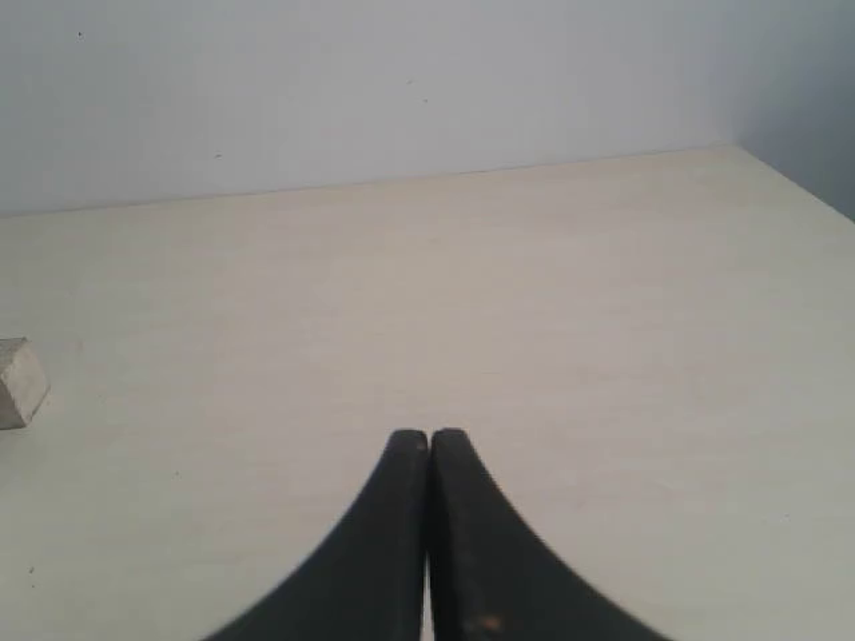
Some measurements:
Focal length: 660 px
Query: Should the TCP slide left or right to align with the mid-sized cube?
Result: left
Query: Teleop check — nudging the hand 400 mm forward, would it still be short of the mid-sized cube? Return a boolean.
Result: false
